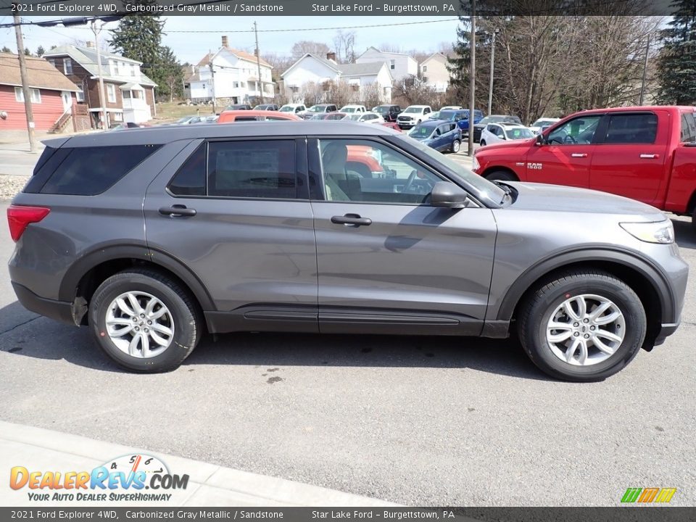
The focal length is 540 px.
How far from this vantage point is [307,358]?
4230 millimetres

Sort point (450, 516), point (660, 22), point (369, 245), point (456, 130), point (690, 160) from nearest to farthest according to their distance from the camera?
point (450, 516), point (369, 245), point (690, 160), point (456, 130), point (660, 22)

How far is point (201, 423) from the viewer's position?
3.33 meters

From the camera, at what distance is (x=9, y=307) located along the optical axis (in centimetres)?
543

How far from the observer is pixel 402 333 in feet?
12.5

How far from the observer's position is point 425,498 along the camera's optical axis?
8.68 feet

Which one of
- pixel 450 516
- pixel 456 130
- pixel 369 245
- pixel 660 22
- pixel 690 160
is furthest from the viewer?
pixel 660 22

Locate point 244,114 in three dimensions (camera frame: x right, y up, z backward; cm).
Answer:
(-275, 388, -1435)

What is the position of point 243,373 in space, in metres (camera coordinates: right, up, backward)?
(-0.78, -0.83, -4.01)

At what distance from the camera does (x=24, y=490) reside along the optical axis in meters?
2.69

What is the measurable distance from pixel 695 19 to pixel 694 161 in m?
39.9

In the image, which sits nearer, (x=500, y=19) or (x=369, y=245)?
(x=369, y=245)

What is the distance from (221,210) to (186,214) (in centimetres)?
25

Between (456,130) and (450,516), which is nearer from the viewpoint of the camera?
(450,516)

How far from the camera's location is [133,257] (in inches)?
152

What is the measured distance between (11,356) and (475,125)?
1085 inches

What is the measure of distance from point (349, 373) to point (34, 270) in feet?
8.14

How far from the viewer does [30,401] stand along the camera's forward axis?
3615 mm

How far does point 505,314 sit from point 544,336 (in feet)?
1.01

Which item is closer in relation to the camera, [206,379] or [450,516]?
[450,516]

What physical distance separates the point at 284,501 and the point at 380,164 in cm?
229

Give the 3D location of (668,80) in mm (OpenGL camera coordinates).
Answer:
(22839, 12878, -38438)

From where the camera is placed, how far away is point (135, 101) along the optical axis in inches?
2301
